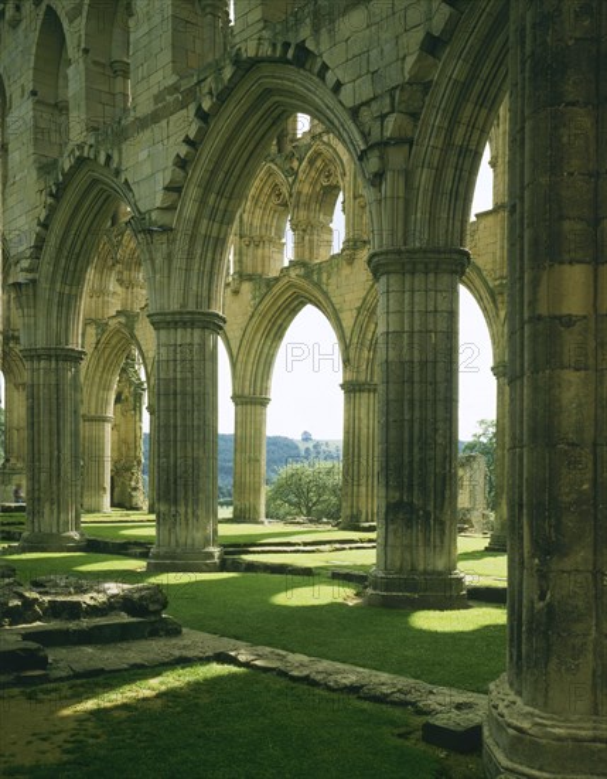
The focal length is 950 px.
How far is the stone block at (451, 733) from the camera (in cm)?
510.5
